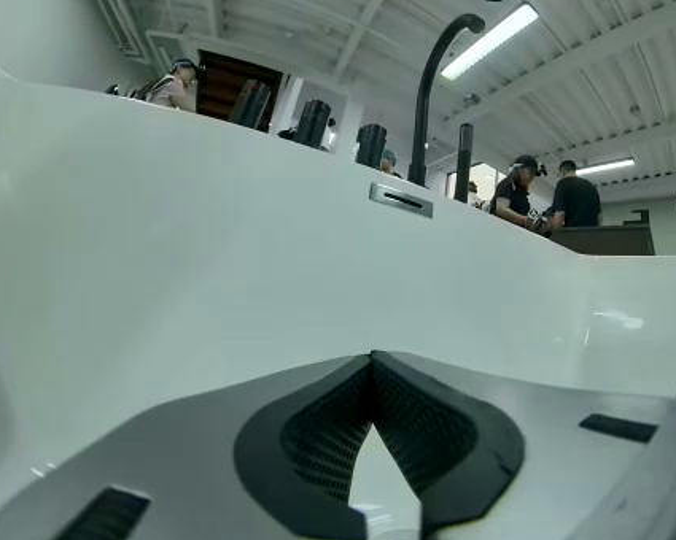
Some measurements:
(1) depth check: the spot at (261,91) vs the black faucet at (422,113), which is farther
Solution: The black faucet at (422,113), by depth.
(2) Is it more than 100 cm from the camera to the spot at (369,104)? Reply YES or NO.
Solution: YES
(3) Estimate the distance between the camera and the spot at (301,67).
Solution: About 236.3 cm.
